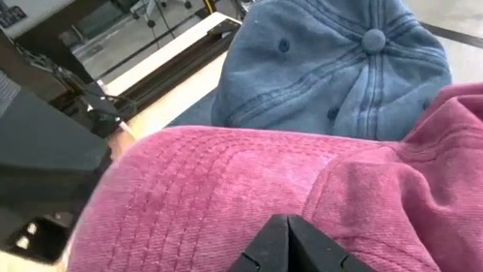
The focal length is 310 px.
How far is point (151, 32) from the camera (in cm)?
294.0
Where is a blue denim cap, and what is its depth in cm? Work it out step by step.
Location: (332, 65)
Edges: (226, 57), (451, 73)
Apparent size = sqrt((451 - 226)^2 + (73 - 57)^2) = 226 px
Actual size ≈ 15.1 cm
Depth = focal length * actual size / apparent size = 310 * 15.1 / 226 = 20.7 cm
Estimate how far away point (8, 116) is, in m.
0.11
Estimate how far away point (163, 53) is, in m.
0.74
